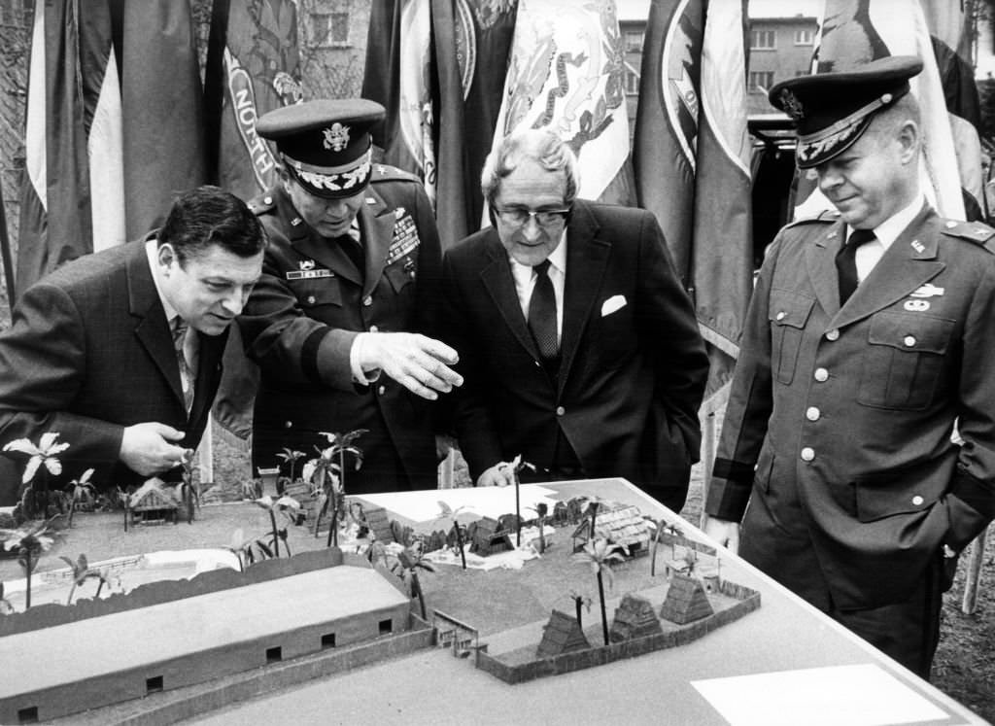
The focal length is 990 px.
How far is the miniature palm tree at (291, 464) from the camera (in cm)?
347.9
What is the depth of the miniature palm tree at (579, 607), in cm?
228.7
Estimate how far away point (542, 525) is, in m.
3.12
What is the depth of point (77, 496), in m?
3.25
